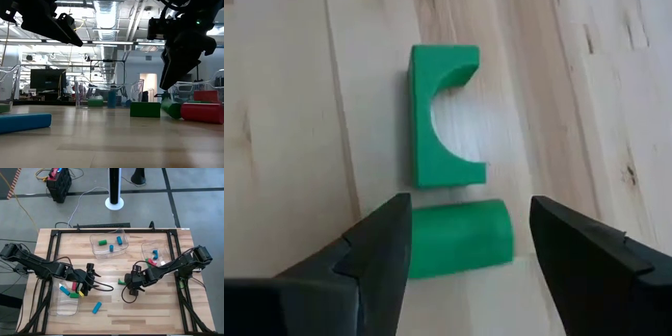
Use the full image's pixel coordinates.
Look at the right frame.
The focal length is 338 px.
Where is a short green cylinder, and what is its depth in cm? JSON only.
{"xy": [458, 236], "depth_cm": 13.7}
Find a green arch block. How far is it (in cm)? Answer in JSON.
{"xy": [423, 117], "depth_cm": 14.0}
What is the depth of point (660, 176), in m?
0.18
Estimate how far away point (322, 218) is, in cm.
15.7
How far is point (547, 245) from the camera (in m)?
0.09
